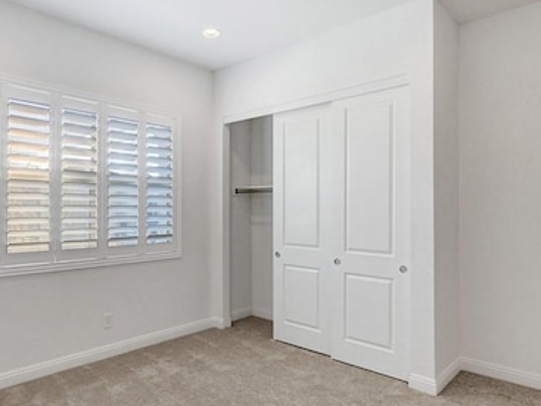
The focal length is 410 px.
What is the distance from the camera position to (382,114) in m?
3.33

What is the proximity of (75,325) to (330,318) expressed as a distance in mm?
2169

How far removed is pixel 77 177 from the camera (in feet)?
10.5

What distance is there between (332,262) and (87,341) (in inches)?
86.7

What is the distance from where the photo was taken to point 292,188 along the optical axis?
3957 mm

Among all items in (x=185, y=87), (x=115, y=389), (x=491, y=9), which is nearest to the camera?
(x=115, y=389)

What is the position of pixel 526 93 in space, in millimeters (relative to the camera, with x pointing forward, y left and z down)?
(3305, -1855, -795)

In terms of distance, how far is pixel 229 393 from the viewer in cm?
286

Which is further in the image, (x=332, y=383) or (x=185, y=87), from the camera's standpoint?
(x=185, y=87)

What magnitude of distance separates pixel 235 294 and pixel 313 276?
1316mm

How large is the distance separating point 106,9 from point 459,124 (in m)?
2.93

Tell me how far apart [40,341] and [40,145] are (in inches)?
60.0

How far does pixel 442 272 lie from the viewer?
125 inches

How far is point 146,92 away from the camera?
12.5 feet

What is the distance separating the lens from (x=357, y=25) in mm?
3441

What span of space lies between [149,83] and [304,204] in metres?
1.86

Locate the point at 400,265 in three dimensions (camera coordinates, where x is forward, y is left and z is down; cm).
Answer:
(325, -96, 48)

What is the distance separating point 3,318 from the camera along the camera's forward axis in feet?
9.05

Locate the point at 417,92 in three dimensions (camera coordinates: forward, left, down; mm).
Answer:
(3142, -1039, -792)

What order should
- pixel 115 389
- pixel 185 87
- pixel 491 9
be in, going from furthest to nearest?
pixel 185 87, pixel 491 9, pixel 115 389

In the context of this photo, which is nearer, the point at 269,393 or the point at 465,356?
the point at 269,393

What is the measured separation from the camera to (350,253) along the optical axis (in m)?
3.52
